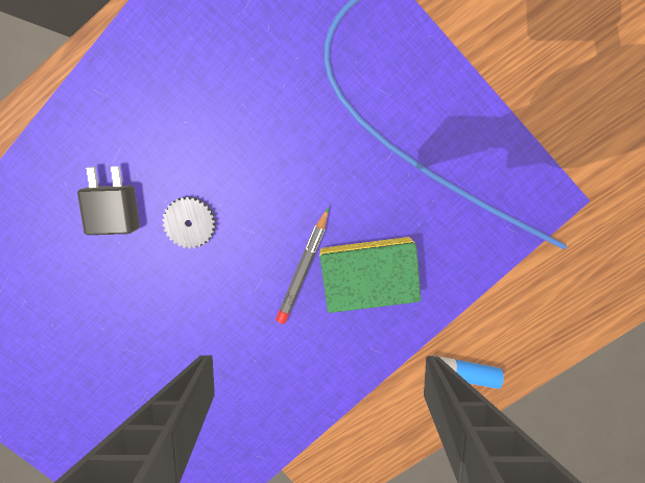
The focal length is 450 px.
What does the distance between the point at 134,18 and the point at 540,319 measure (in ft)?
1.556

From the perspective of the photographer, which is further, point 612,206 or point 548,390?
point 548,390

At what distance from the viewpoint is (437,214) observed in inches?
16.78

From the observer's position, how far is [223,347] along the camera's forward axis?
0.459 m

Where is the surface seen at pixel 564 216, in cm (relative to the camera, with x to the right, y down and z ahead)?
(23.0, -2.4, 42.7)

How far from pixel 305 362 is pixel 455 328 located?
15.8cm

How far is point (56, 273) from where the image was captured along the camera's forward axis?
1.440 ft

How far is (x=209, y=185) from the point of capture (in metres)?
0.419

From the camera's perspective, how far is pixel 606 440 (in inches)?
49.82

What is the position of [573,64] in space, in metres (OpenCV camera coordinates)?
(0.221, -0.157, 0.397)

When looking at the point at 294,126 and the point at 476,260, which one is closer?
the point at 294,126

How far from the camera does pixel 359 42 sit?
390 mm

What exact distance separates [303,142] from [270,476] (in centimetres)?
36.4

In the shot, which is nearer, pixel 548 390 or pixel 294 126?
pixel 294 126

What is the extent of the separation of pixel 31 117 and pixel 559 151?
48.5 cm

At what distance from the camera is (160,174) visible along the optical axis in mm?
416

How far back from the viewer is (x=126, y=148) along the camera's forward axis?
411mm
